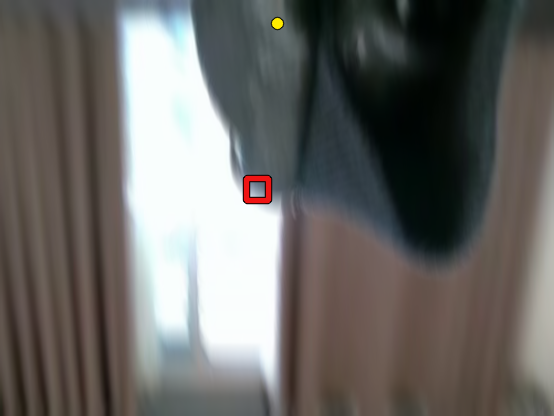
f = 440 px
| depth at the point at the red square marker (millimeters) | 75 |
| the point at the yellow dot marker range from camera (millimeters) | 62 |
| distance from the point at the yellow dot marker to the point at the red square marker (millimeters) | 26 |
